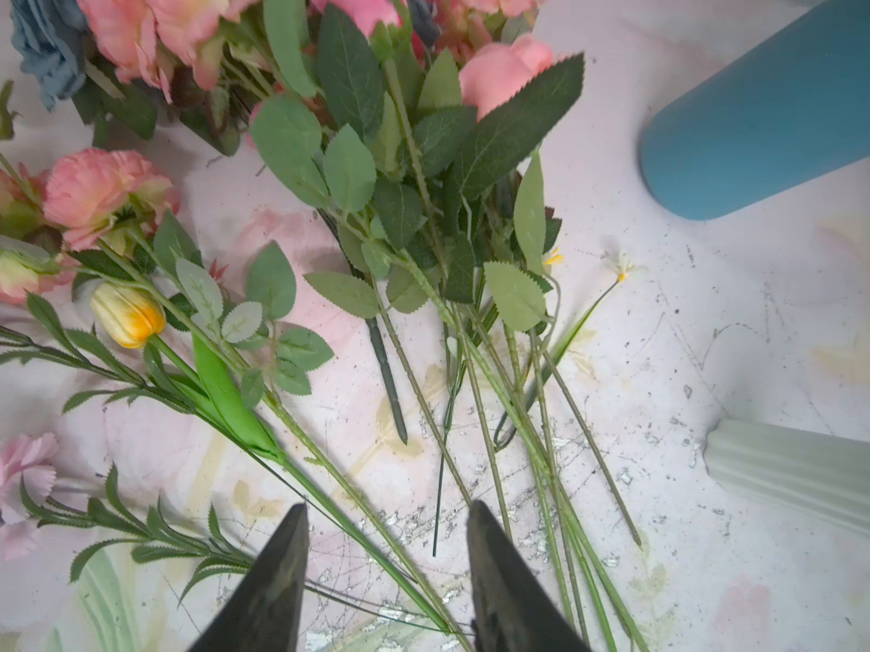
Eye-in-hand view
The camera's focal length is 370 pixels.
Sideways bump of the white ribbed vase with the gripper: leading edge is right or left, camera view?
Answer:
Right.
With the photo rotated by two full turns, is the yellow bud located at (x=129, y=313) to the left or right of the white ribbed vase?
Answer:
Left.
If the image is split into two equal columns numbered 0 and 1 from the right, which holds the yellow bud, column 0 or column 1?
Answer:
Column 1.
Moving your eyes upward from the bottom of the picture, which do you hit first: the white ribbed vase or the yellow bud?
Answer:
The white ribbed vase.
